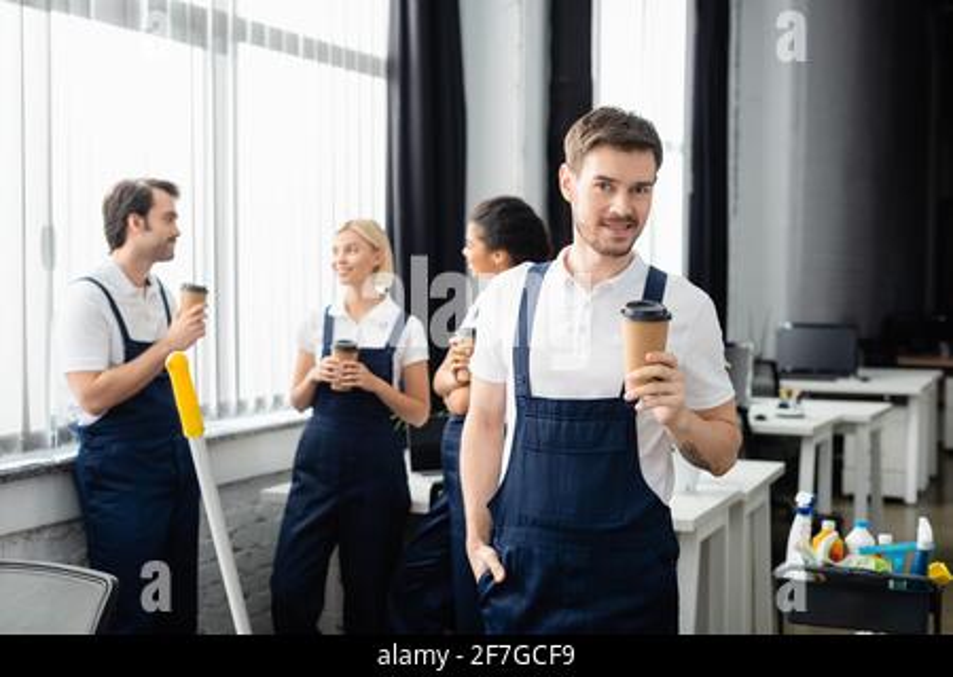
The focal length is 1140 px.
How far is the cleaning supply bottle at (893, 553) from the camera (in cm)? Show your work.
Edge pixels: (891, 534), (891, 571)
Physical size ≈ 8.0 cm
Size in pixels = 571 - 534 = 37 px
Depth = focal length × physical size / size in pixels = 1140 × 8.0 / 37 = 246.5 cm
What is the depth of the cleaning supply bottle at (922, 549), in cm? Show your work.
Edge pixels: (927, 517), (920, 575)
Physical size ≈ 11.9 cm
Size in pixels = √((927 - 920)² + (575 - 517)²) = 58 px
Depth = focal length × physical size / size in pixels = 1140 × 11.9 / 58 = 233.9 cm
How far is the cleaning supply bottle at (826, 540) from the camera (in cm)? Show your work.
Edge pixels: (828, 519), (828, 562)
Physical size ≈ 9.3 cm
Size in pixels = 562 - 519 = 43 px
Depth = focal length × physical size / size in pixels = 1140 × 9.3 / 43 = 246.6 cm
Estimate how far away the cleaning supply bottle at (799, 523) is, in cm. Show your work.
Edge pixels: (802, 490), (797, 565)
Physical size ≈ 16.4 cm
Size in pixels = √((802 - 797)² + (565 - 490)²) = 75 px
Depth = focal length × physical size / size in pixels = 1140 × 16.4 / 75 = 249.3 cm
